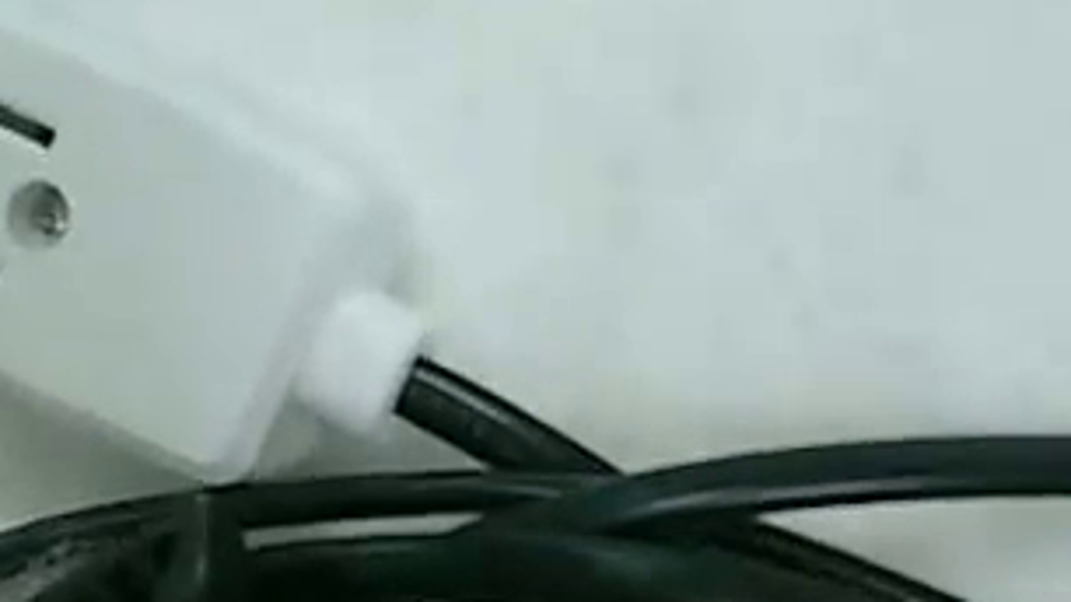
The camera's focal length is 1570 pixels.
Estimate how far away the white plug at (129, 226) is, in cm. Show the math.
Physical size ≈ 2.7 cm
Endpoints: (42, 401), (195, 95)
Size in the image = √((195 - 42)² + (401 - 95)²) = 342 px
Distance from the camera = focal length · physical size / size in the image = 1570 · 2.7 / 342 = 12.4 cm
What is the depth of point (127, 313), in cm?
12.3
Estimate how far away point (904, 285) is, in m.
0.119
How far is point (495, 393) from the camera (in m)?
0.133
